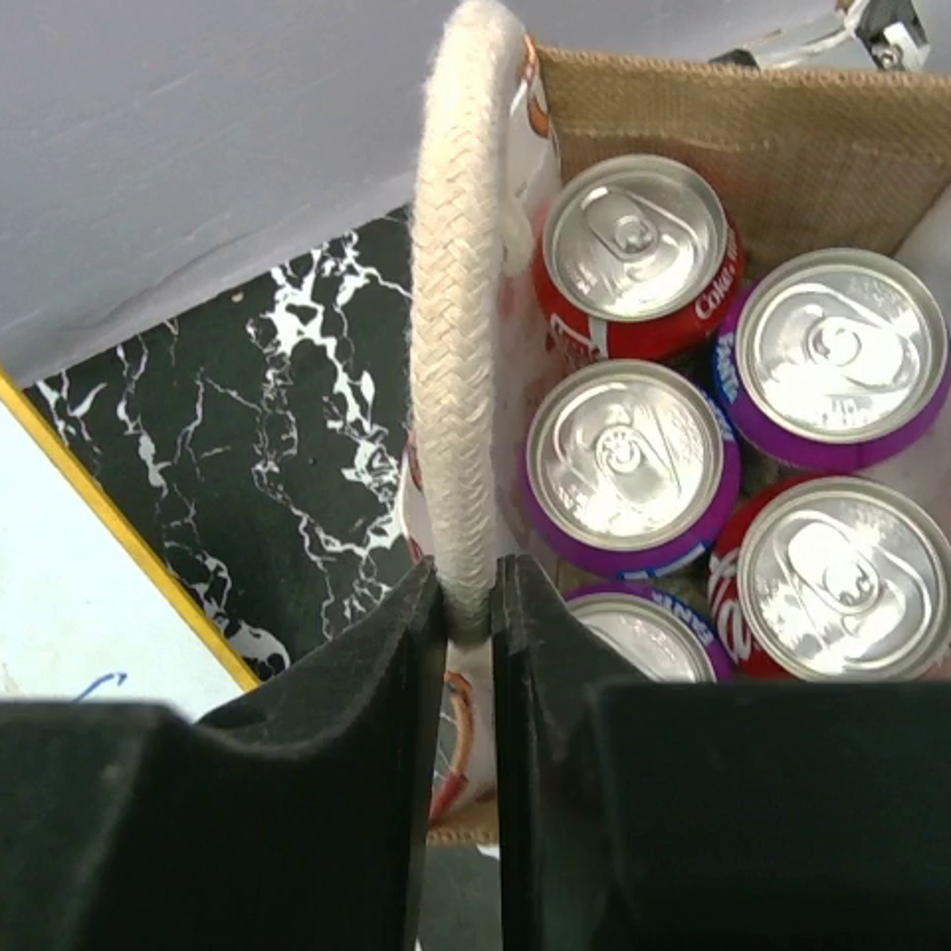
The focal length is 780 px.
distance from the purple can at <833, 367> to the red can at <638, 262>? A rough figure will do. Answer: 6 cm
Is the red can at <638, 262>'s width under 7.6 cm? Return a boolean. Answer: True
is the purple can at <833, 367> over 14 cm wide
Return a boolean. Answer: False
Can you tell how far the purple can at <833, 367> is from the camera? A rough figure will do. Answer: 21 cm
